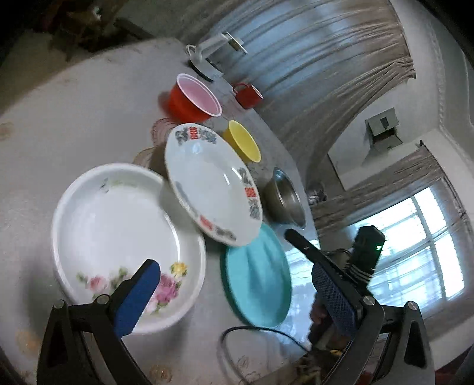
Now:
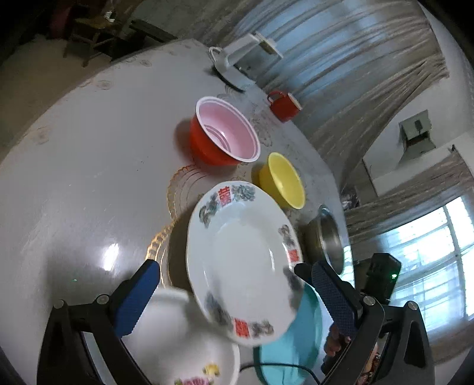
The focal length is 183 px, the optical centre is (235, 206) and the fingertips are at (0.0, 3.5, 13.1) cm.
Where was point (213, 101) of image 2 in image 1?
[188, 78]
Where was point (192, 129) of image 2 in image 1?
[171, 91]
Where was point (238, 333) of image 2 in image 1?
[202, 223]
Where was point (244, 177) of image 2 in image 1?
[209, 127]
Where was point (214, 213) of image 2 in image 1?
[186, 140]
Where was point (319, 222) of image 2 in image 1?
[275, 182]
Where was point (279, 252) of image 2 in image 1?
[238, 187]
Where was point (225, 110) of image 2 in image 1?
[197, 85]
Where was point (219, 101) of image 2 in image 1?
[192, 78]
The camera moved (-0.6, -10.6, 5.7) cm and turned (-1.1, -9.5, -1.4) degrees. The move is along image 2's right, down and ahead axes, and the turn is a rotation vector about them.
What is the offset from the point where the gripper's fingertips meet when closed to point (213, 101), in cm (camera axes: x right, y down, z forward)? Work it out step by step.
In image 1: (188, 78)
Lens distortion: too large to triangulate
Depth ≈ 23.2 cm
Right of the camera ≈ -3.3 cm
Down from the camera ≈ -15.2 cm
From the fingertips = (right, down, depth) − fingertips = (-3.3, -15.2, 23.2) − (0.0, 3.5, 13.1) = (-3.3, -18.7, 10.1) cm
Would closing now pinch that exact spot? no
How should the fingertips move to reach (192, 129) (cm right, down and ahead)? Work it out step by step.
In image 1: (171, 91)
Lens distortion: too large to triangulate
Depth ≈ 20.9 cm
Right of the camera ≈ -5.5 cm
Down from the camera ≈ -9.6 cm
From the fingertips = (right, down, depth) − fingertips = (-5.5, -9.6, 20.9) − (0.0, 3.5, 13.1) = (-5.5, -13.1, 7.8) cm
Would closing now pinch that exact spot? no
